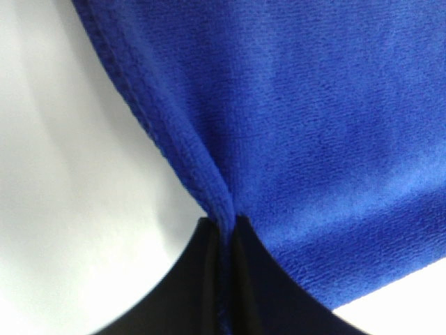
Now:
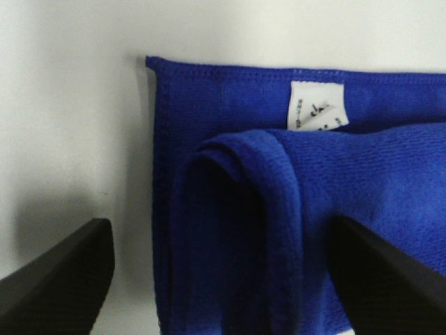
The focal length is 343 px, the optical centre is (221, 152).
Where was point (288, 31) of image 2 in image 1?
out of view
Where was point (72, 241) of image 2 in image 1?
on the gripper
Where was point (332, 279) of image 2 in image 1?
on the gripper
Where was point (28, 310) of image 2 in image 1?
on the gripper
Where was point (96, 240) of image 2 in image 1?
on the gripper
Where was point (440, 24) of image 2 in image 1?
out of view
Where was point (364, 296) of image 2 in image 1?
on the gripper
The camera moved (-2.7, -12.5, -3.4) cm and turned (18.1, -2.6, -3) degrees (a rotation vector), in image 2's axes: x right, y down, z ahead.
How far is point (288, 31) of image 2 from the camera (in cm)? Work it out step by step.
Match in image 1: out of view, so can't triangulate
Estimated depth ≈ 15.1 cm
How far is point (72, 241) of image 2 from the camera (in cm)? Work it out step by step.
Match in image 1: it moves with the camera, so can't triangulate
Estimated depth ≈ 9.7 cm
